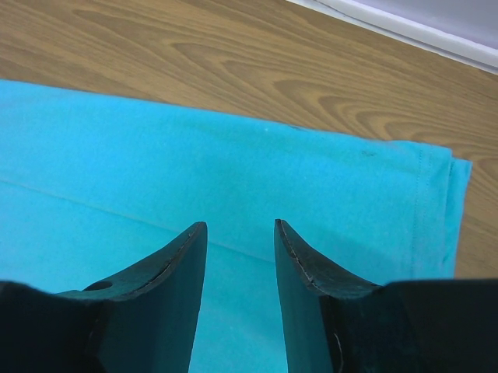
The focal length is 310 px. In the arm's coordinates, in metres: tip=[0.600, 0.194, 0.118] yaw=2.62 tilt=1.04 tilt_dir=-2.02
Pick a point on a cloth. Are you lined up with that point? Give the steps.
Cloth: at (106, 175)
Where the gripper would land if it went straight down: (259, 231)
Error right in the image ≈ -0.122 m
Error up in the image ≈ 0.048 m
Image right, in the arm's axes = (cos(yaw), sin(yaw)) = (cos(2.62), sin(2.62)) = (-0.867, 0.498)
Image up, in the arm's axes = (-sin(yaw), cos(yaw)) = (-0.498, -0.867)
Move = error right · image right + error up · image up = -0.122 · (-0.867, 0.498) + 0.048 · (-0.498, -0.867) = (0.082, -0.102) m
Goal = tip + move = (0.600, 0.194) + (0.082, -0.102) = (0.682, 0.092) m
Distance to move = √(0.082² + (-0.102)²) = 0.131 m
Lined up (within 0.02 m)? 0.131 ≥ 0.02, so no
